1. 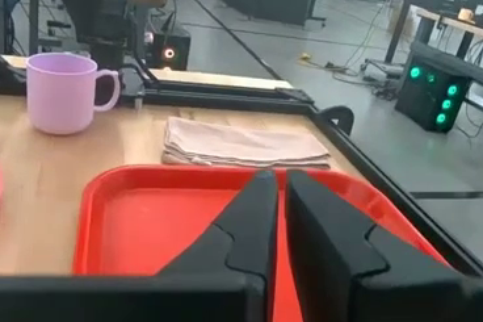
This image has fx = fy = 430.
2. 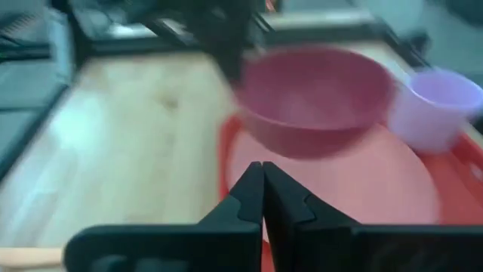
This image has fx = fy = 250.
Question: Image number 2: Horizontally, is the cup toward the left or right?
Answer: right

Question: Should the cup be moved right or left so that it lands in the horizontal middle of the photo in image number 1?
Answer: right

